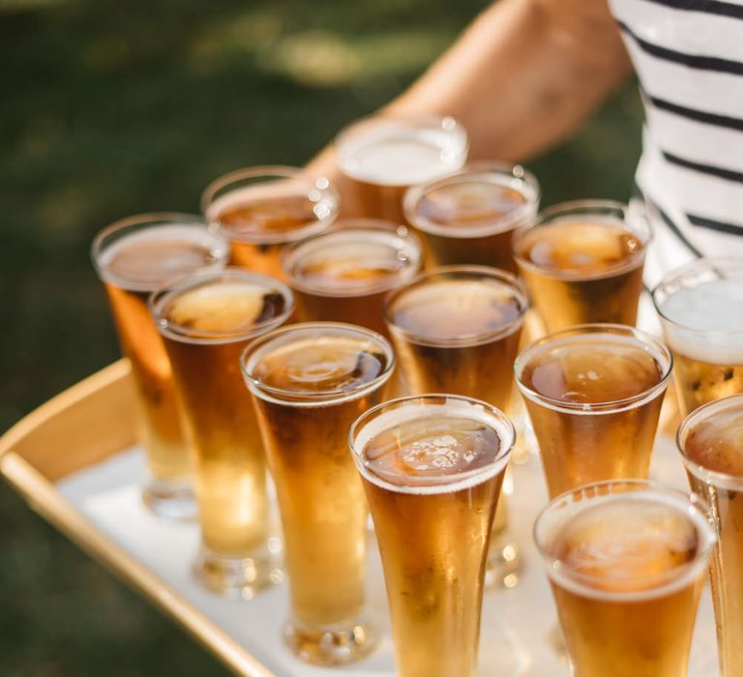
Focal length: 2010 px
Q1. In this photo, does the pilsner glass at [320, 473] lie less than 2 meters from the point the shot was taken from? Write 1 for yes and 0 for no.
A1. 1

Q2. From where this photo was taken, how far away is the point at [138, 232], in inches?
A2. 45.7 inches.

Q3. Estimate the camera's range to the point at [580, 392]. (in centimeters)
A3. 91.3 centimeters.

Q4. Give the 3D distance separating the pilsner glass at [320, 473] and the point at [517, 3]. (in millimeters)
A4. 493 millimeters.

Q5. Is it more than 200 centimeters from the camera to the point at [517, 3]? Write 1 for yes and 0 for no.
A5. 0

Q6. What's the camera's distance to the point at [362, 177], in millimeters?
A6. 1215 millimeters.

